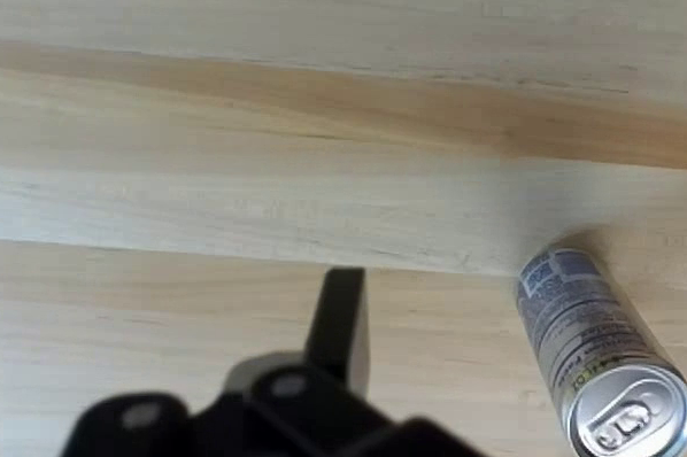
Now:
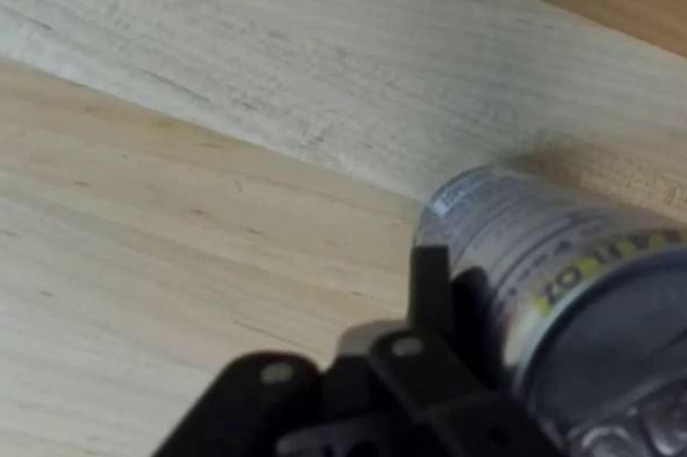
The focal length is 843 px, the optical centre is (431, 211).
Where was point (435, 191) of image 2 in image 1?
[524, 269]
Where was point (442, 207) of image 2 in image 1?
[537, 287]
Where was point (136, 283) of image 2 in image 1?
[389, 351]
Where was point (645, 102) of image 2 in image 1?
[639, 196]
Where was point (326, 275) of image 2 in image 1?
[484, 325]
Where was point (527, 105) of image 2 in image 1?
[572, 214]
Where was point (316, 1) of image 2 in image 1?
[447, 193]
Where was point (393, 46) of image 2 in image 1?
[492, 204]
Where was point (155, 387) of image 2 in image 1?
[411, 398]
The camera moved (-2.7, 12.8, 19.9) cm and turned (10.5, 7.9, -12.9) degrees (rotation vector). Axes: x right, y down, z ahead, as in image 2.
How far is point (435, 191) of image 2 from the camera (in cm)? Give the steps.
In image 1: (524, 269)
Lens distortion: small
With the camera's turn undone = (524, 269) rotated by (-10.5, -7.9, 12.9) degrees = (376, 433)
Disparity in y = 433 - 191 = 242 px
Pixels from centre = 433 - 211 = 222 px
Depth = (focal length × move down - pixels from centre × move ahead) / disparity = (843 × 12.8 - 222 × 19.9) / 242 = (10790.4 - 4417.8) / 242 = 6372.6 / 242 = 26.3 cm
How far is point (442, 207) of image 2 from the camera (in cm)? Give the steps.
In image 1: (537, 287)
Lens distortion: small
With the camera's turn undone = (537, 287) rotated by (-10.5, -7.9, 12.9) degrees = (385, 455)
Disparity in y = 455 - 207 = 248 px
Pixels from centre = 455 - 211 = 244 px
Depth = (focal length × move down - pixels from centre × move ahead) / disparity = (843 × 12.8 - 244 × 19.9) / 248 = (10790.4 - 4855.6) / 248 = 5934.8 / 248 = 23.9 cm
